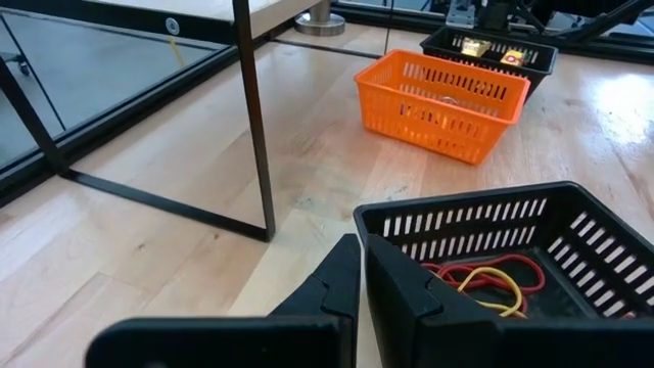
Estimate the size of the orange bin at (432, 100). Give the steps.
True span ≈ 14.5 cm
Opposite edges: (358, 87), (512, 124)
Span in the image = √((512 - 358)² + (124 - 87)²) = 158 px
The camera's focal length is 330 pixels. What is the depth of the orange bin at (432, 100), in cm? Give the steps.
Distance from the camera = focal length × true span / span in the image = 330 × 14.5 / 158 = 30.3 cm
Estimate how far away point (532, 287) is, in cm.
21.7
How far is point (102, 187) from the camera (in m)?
0.287
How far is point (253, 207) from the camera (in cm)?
27.6
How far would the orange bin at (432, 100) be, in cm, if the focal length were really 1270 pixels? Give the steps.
Distance from the camera = focal length × true span / span in the image = 1270 × 14.5 / 158 = 116.6 cm
